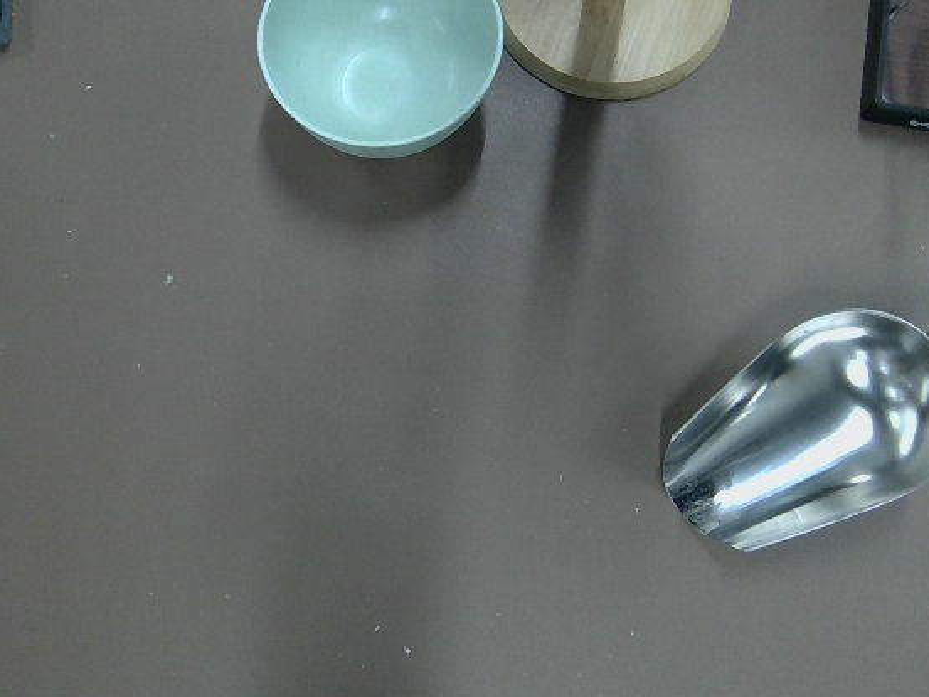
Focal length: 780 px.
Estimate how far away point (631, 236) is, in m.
0.455
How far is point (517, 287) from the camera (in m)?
0.451
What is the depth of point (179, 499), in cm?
42.9
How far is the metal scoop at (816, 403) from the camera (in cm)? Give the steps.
Real span ~ 9.6 cm
Endpoints: (789, 331), (859, 512)
Span in the image = sqrt((859 - 789)**2 + (512 - 331)**2) = 194 px
Depth = focal length * real span / span in the image = 780 * 9.6 / 194 = 38.6 cm
